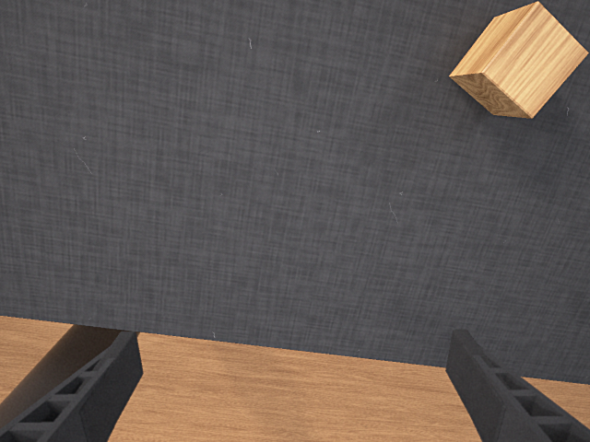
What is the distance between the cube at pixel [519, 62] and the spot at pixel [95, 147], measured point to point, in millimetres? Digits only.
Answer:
254
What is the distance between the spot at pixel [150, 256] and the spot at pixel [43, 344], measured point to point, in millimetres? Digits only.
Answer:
1023
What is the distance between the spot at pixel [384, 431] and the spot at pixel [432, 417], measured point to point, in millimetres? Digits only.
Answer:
166
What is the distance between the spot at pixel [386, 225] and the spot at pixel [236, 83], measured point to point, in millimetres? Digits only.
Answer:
140
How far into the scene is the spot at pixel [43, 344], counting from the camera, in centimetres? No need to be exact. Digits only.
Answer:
102
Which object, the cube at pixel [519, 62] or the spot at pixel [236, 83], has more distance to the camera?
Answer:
spot at pixel [236, 83]
